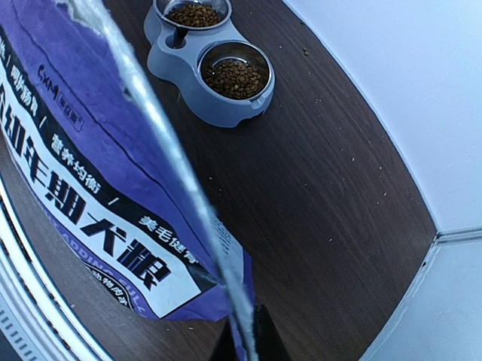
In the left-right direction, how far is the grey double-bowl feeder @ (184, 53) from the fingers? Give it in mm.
left: 94 mm
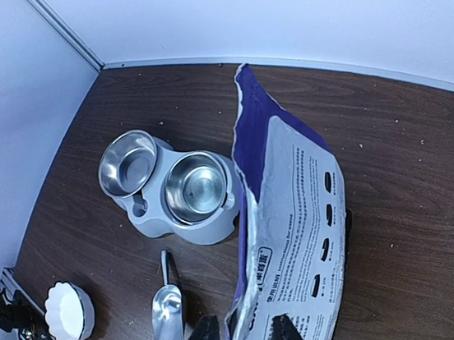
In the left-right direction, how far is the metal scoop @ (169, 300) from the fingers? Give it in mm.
left: 114 mm
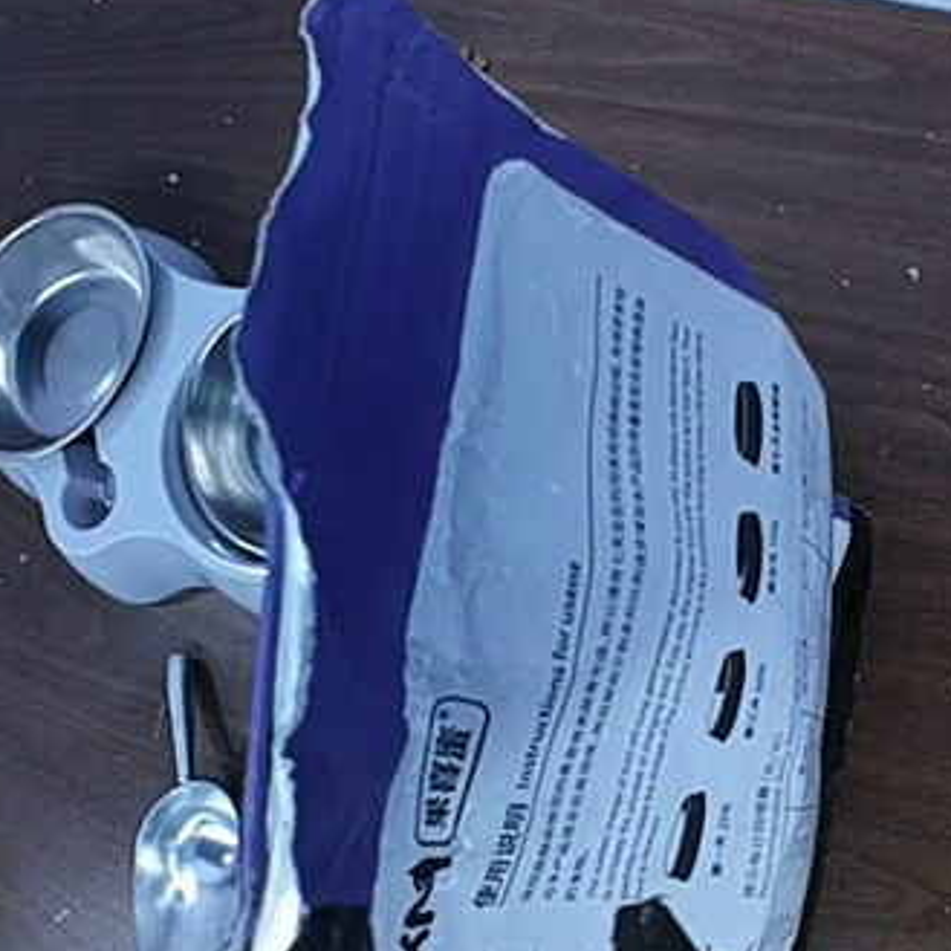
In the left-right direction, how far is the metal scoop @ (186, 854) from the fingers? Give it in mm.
left: 125 mm
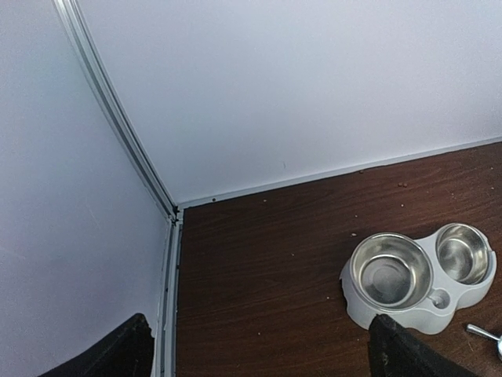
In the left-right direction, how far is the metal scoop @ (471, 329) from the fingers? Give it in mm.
right: 351 mm
